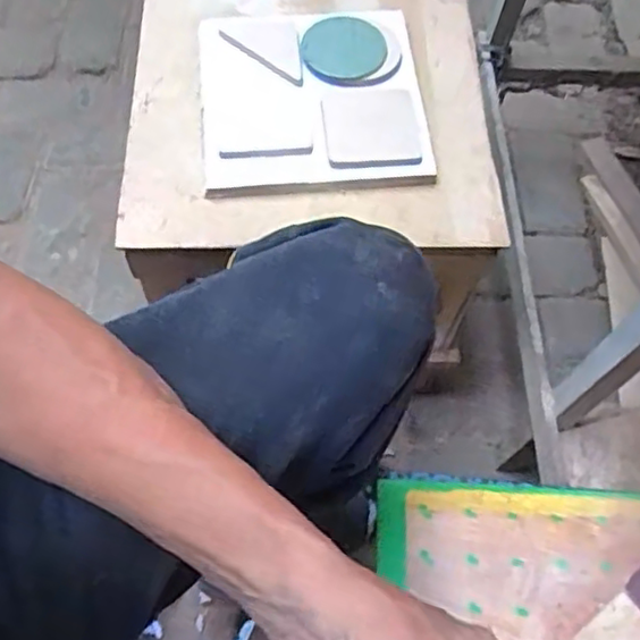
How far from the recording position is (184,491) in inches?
12.72

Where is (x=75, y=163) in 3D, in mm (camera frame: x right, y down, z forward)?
(-387, -246, 1117)

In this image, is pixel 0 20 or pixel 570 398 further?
pixel 0 20

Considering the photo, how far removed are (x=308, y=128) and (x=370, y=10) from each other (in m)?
0.172

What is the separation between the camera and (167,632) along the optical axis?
0.805 meters

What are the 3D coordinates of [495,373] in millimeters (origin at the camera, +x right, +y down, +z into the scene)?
(227, 70, 929)

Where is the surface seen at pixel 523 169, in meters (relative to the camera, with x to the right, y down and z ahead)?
(0.325, -0.240, 1.147)

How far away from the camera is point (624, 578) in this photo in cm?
64.6

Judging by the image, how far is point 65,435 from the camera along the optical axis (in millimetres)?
325

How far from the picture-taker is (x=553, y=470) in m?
0.720

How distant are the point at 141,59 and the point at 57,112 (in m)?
0.537

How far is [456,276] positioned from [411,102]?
16.8cm

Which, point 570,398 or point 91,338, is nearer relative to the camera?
point 91,338

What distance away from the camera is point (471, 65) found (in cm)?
73.8

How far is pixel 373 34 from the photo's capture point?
70.0 centimetres

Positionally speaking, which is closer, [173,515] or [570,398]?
[173,515]

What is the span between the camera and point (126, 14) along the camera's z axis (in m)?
1.366

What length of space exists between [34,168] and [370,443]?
0.916m

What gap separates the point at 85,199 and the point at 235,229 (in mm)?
565

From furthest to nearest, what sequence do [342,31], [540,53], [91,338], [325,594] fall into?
[540,53]
[342,31]
[91,338]
[325,594]

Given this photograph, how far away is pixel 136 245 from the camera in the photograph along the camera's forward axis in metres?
0.608

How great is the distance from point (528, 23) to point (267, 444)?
3.786 ft

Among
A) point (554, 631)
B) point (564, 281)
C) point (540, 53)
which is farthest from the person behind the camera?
point (540, 53)
